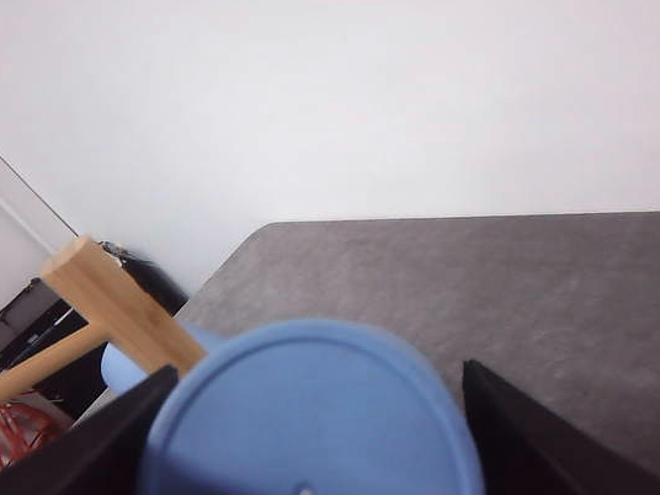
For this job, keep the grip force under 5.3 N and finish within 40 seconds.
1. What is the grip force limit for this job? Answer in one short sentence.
The grip force must stay under 5.3 N.
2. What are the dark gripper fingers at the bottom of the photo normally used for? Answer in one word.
Grasping
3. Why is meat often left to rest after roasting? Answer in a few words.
To help it keep its juices
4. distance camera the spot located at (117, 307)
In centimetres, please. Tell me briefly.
Estimated at 22.1 centimeters.
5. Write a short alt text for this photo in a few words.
Rounded blue object near wooden T-shaped piece
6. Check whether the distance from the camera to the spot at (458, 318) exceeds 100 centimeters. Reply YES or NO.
NO
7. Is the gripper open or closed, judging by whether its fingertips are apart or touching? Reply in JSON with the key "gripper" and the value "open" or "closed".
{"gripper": "open"}
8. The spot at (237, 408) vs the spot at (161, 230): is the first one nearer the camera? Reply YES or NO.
YES
